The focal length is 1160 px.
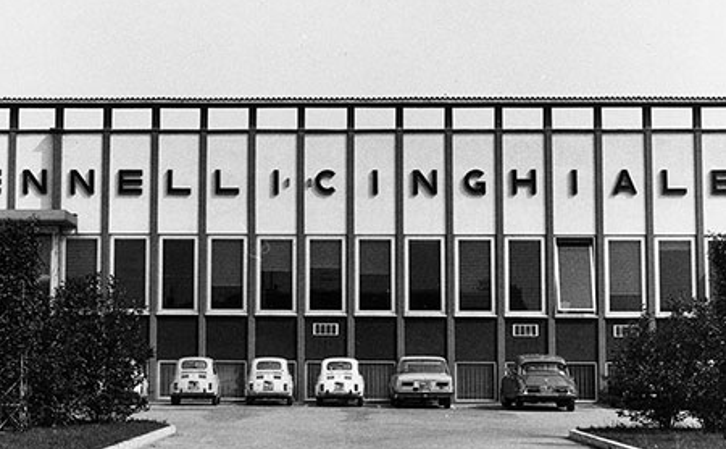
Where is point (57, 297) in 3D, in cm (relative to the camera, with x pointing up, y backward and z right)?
(-159, -2485, -664)

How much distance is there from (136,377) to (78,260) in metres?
17.0

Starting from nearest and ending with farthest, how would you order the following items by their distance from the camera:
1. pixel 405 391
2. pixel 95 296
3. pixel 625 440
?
1. pixel 625 440
2. pixel 95 296
3. pixel 405 391

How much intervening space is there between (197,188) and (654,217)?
651 inches

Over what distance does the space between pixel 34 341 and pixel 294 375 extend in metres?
19.8

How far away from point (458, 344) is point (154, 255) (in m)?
11.5

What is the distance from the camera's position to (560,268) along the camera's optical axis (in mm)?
42581

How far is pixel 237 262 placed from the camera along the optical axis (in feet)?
139

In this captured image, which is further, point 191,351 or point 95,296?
point 191,351

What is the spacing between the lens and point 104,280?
26.7 m

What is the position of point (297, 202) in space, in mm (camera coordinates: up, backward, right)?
(799, -42612, -2400)

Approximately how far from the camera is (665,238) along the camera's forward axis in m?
42.6

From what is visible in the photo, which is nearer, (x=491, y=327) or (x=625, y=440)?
(x=625, y=440)

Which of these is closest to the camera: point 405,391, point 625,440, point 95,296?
point 625,440

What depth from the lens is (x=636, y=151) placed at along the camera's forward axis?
43.1 metres

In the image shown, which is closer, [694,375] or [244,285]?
[694,375]

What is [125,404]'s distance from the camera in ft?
82.2

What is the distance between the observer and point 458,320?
1666 inches

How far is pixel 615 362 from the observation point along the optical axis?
80.2ft

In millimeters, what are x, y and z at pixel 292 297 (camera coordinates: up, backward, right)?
(-2680, -42297, -2561)

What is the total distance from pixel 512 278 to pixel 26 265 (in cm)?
2333

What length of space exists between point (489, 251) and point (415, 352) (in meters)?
4.58

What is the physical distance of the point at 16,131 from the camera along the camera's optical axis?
42.2 meters
